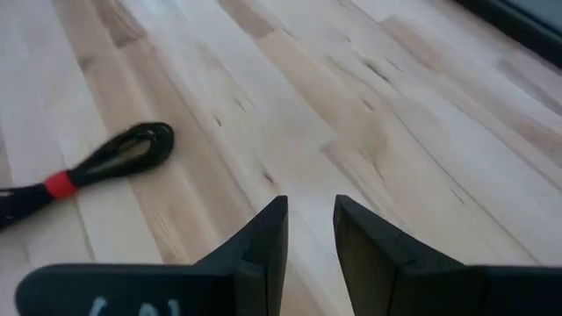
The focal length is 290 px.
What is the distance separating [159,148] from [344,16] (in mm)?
258

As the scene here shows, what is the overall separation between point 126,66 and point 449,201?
1.147ft

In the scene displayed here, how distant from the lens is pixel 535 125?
0.257 m

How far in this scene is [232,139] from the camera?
265mm

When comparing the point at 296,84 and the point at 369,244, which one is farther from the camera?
the point at 296,84

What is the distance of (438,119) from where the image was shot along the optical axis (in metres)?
0.265

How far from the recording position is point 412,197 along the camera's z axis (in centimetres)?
23.1

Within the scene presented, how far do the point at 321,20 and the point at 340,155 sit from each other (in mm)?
182

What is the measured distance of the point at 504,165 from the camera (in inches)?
9.47

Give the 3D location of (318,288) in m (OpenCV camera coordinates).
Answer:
(0.024, 0.091, 0.204)

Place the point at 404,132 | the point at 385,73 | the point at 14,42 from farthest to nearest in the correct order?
the point at 14,42, the point at 385,73, the point at 404,132

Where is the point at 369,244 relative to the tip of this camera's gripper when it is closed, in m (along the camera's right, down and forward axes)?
(0.011, 0.003, -0.037)

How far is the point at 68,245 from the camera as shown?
0.225 meters

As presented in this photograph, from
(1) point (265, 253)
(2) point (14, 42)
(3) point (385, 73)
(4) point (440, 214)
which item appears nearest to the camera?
(1) point (265, 253)

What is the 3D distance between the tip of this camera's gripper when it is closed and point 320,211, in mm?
124

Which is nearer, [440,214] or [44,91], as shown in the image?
[440,214]

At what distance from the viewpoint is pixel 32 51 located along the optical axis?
1.109ft

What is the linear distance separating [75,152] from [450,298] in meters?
0.315

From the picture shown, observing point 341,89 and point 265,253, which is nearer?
point 265,253

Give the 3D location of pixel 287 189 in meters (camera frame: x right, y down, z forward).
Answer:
(0.003, 0.024, 0.240)

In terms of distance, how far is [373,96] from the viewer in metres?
0.281

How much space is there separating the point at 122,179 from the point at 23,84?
18.7 centimetres

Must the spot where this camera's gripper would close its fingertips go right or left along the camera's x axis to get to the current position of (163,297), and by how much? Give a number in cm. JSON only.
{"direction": "left", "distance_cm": 2.6}

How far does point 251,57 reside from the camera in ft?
1.031

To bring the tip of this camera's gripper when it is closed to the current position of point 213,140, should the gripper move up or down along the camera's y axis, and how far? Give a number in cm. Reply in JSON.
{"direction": "up", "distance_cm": 3.7}

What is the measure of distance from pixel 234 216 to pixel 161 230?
0.060m

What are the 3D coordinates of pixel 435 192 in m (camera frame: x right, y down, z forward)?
(0.123, 0.026, 0.233)
